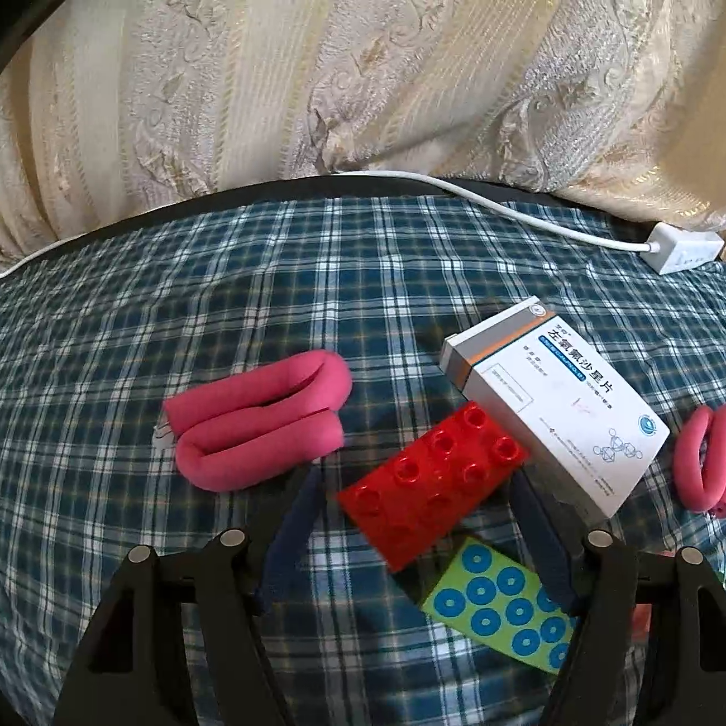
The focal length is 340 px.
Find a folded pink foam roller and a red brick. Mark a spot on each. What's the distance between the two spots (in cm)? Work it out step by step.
Folded pink foam roller: at (258, 424), depth ≈ 11.7 cm
Red brick: at (433, 483), depth ≈ 10.7 cm
Difference in the image plane ≈ 6.6 cm
Depth difference = 11.7 - 10.7 = 1.0 cm
Total distance = √(difference in the image plane² + depth difference²) = √(6.6² + 1.0²) = 6.7 cm
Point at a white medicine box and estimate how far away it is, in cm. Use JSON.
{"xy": [554, 402], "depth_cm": 13.3}
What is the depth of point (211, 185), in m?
0.248
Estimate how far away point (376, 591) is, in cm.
10.3
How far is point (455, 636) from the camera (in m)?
0.095
